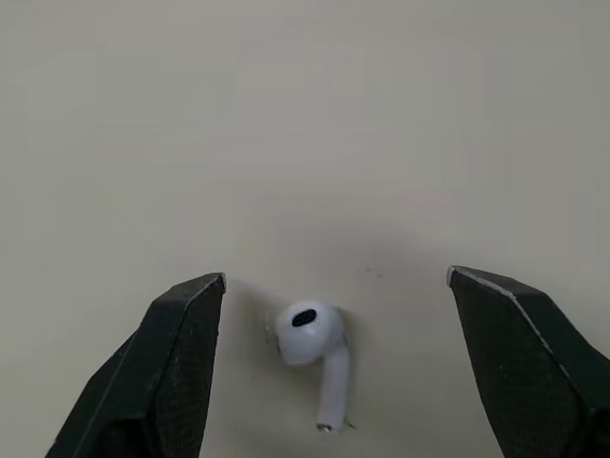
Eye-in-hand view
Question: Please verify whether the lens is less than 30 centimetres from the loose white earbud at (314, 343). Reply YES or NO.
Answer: YES

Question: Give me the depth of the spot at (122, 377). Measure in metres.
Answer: 0.062 metres

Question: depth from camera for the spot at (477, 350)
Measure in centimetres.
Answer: 8.7 centimetres

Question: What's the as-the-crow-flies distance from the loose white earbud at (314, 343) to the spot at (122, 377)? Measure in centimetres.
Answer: 5.3 centimetres

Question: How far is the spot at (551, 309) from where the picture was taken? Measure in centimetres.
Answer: 7.1 centimetres

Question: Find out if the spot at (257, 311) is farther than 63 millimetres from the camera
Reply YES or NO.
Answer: YES

